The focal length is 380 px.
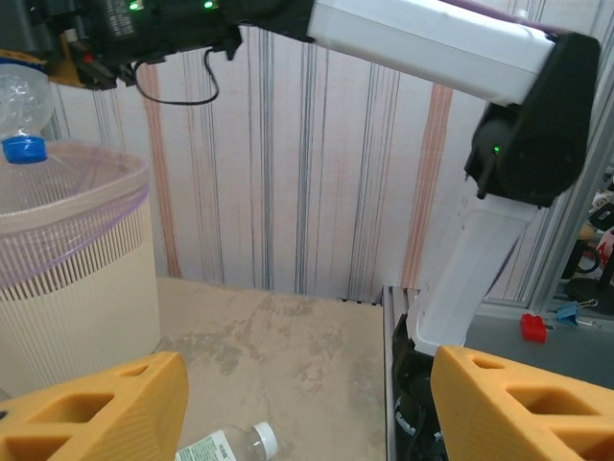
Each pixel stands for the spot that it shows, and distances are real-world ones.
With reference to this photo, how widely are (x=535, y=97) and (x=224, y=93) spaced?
0.534 meters

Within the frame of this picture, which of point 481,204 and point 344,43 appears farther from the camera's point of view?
point 481,204

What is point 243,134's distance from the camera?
70.5 centimetres

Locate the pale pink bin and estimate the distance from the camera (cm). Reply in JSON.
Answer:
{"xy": [67, 288], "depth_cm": 42.6}

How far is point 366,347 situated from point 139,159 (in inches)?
18.07

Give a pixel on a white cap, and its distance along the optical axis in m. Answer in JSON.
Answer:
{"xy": [267, 440], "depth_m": 0.433}

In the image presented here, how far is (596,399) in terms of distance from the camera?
0.210 ft

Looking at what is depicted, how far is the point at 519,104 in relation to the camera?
0.288m

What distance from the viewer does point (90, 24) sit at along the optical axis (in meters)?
0.289

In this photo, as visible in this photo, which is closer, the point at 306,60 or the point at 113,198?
the point at 113,198

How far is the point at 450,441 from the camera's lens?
0.276 ft

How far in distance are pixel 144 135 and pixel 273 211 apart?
298 millimetres

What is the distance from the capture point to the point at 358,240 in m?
0.757

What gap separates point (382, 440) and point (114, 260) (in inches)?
16.31

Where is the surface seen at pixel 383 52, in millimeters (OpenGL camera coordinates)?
(62, 136, -289)

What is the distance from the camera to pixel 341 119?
661mm

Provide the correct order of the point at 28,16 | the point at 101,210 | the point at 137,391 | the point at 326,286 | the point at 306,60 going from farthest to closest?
the point at 326,286 → the point at 306,60 → the point at 101,210 → the point at 28,16 → the point at 137,391

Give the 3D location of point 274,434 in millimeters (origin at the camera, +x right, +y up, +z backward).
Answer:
(-37, -267, -481)

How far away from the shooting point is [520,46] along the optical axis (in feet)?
0.885
